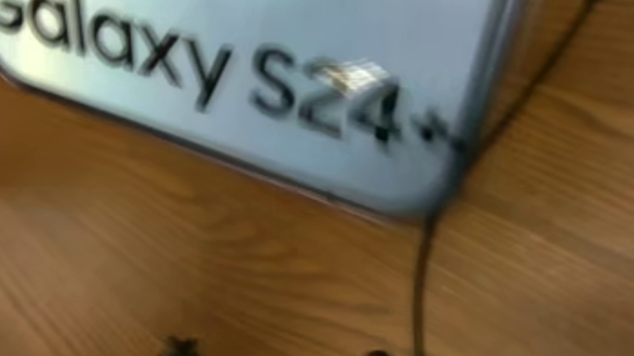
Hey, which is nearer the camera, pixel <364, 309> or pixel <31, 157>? Pixel <364, 309>
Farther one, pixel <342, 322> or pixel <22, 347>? Pixel <22, 347>
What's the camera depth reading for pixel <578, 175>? 33.3cm
